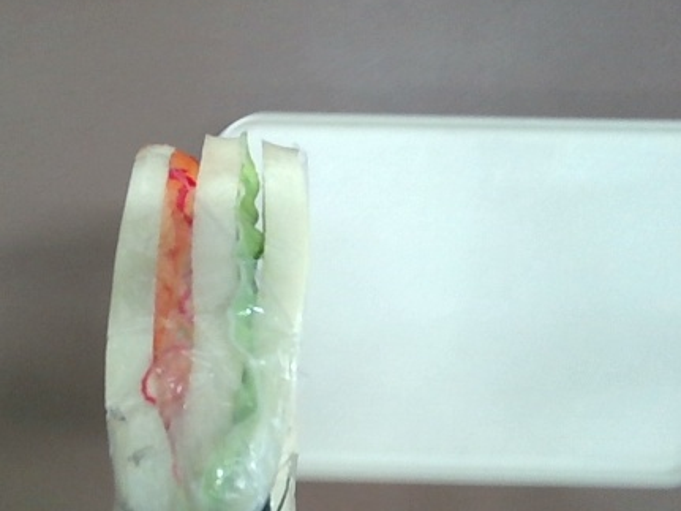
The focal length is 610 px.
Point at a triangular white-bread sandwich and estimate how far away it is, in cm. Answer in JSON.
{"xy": [209, 279], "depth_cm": 14.1}
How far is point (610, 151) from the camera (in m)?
0.406
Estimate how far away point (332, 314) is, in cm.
43.9
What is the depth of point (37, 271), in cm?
44.2
